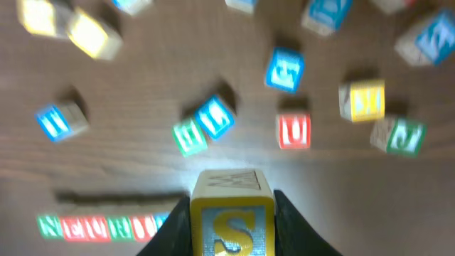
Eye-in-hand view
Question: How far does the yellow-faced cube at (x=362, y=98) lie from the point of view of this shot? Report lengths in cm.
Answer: The yellow-faced cube at (x=362, y=98) sits about 21.6 cm away.

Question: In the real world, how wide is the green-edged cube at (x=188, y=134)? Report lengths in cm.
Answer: 3.0 cm wide.

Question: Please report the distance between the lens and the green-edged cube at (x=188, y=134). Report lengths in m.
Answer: Looks like 0.239 m.

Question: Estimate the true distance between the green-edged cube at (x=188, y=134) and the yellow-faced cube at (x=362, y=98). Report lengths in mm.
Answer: Roughly 172 mm.

